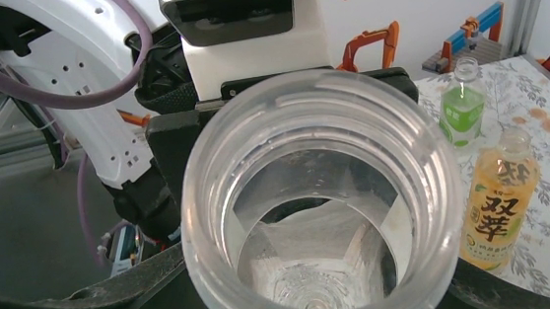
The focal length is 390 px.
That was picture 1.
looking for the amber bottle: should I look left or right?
right
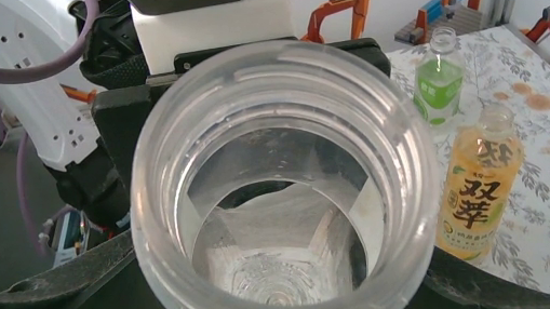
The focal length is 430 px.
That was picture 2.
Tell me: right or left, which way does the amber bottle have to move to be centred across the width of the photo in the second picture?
left
